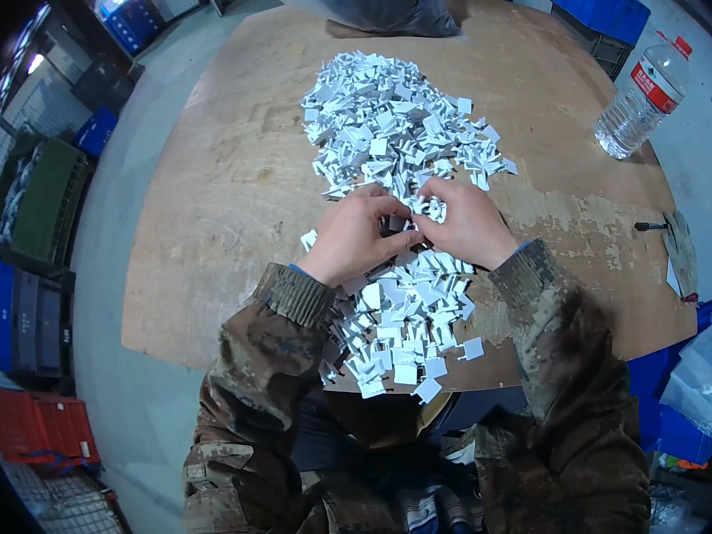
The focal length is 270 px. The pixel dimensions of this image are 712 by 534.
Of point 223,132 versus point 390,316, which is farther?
point 223,132

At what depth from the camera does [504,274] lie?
0.844 feet

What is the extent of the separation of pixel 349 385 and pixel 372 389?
0.030 m

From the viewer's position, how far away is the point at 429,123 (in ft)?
1.150

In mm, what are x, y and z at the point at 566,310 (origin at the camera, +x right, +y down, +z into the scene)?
(218, 46, 221)

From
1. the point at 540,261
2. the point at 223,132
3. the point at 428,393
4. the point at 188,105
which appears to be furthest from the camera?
the point at 188,105

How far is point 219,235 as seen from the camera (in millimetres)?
412

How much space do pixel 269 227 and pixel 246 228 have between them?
42 mm

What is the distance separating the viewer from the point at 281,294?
284mm

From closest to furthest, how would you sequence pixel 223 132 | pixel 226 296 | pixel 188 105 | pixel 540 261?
pixel 540 261 < pixel 226 296 < pixel 223 132 < pixel 188 105

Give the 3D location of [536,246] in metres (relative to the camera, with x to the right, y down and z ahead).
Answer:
(0.204, -0.023, 0.261)

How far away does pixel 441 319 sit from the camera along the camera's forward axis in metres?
0.322

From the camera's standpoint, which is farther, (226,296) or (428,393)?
(226,296)

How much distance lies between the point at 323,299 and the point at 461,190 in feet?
0.620

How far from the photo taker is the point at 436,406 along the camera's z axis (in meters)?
0.505

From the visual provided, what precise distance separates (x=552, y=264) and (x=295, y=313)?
29.2cm

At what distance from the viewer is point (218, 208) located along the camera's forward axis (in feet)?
1.401

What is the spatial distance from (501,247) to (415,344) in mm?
151

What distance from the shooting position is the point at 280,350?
28.4 cm

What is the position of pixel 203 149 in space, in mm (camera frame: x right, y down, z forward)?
(-329, -250, 481)

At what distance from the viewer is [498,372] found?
0.296 meters

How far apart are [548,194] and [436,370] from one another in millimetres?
316

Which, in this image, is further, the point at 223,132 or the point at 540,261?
the point at 223,132
